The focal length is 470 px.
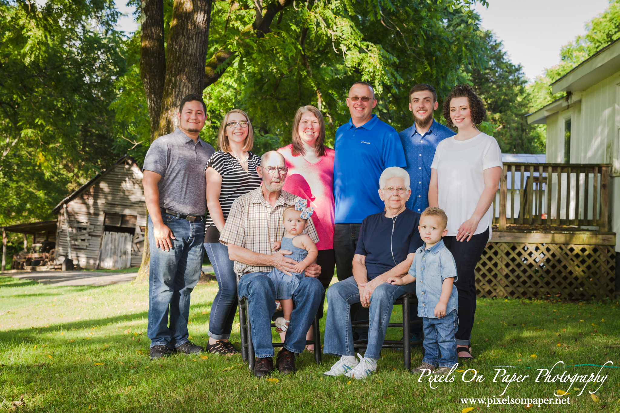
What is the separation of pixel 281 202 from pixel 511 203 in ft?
19.8

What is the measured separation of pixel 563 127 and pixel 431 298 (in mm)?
11834

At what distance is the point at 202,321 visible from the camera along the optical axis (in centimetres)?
639

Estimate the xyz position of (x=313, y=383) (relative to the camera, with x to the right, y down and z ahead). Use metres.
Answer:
(0.02, 1.26, 3.37)

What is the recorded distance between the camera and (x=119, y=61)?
54.5 ft

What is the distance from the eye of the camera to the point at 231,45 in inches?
398

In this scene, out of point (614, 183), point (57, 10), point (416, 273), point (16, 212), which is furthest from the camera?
point (16, 212)

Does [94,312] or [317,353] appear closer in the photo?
[317,353]

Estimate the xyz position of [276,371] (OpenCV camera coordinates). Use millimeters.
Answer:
(-253, 1262, 3617)

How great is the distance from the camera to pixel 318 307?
380 centimetres

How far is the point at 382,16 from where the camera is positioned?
11.1 m

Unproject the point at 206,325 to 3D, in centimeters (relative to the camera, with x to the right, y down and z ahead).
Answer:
(-132, 151, 603)

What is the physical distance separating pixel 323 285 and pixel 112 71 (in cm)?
1591

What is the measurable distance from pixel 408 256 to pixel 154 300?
2242 millimetres

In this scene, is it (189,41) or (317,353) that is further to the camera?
(189,41)

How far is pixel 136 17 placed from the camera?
1317 cm

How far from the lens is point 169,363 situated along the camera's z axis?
13.1 feet

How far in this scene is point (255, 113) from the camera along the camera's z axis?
14164mm

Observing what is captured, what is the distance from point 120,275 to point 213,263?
47.5ft

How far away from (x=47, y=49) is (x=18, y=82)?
4.94 feet

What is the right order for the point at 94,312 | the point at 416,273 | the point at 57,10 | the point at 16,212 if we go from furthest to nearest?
the point at 16,212
the point at 57,10
the point at 94,312
the point at 416,273

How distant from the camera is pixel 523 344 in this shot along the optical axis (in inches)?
190

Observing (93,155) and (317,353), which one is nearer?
(317,353)
